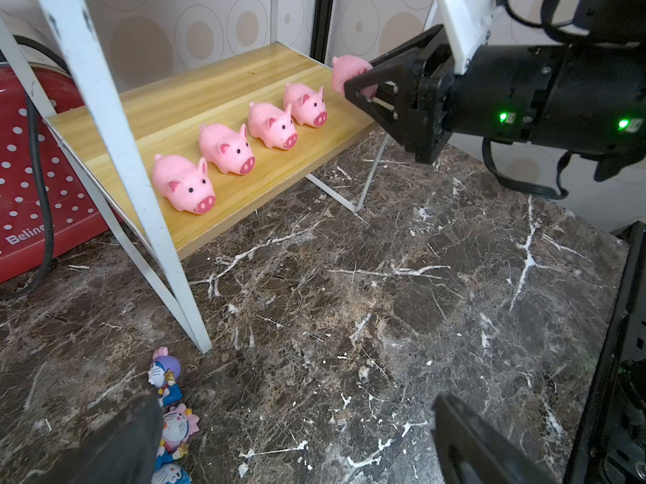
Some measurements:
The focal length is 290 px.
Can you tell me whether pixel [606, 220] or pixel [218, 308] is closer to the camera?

pixel [218, 308]

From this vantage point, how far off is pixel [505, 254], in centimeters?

45.3 centimeters

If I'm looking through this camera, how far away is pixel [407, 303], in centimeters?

37.6 centimeters

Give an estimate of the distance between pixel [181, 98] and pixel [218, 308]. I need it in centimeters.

22.0 centimeters

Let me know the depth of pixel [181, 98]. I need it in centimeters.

28.6 centimeters

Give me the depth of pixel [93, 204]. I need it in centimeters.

32.6 centimeters

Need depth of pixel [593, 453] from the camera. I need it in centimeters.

30.9 centimeters

